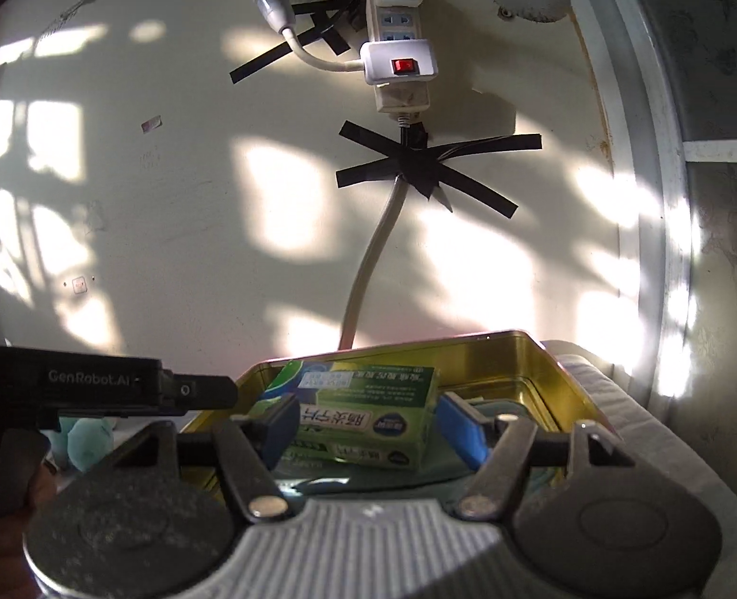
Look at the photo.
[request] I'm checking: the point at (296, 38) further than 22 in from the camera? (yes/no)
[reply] no
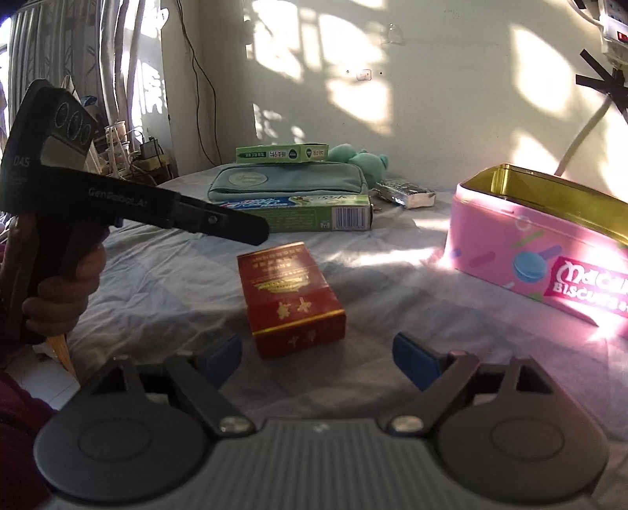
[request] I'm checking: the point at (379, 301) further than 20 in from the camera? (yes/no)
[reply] no
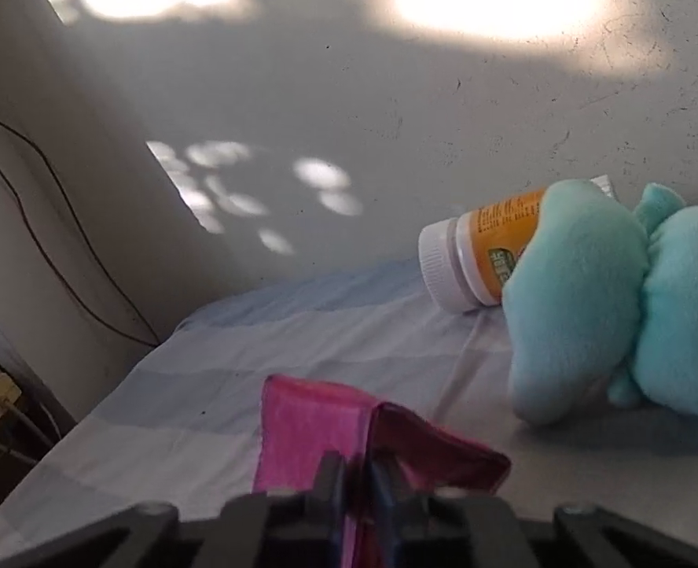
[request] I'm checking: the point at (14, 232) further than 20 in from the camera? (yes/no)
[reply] yes
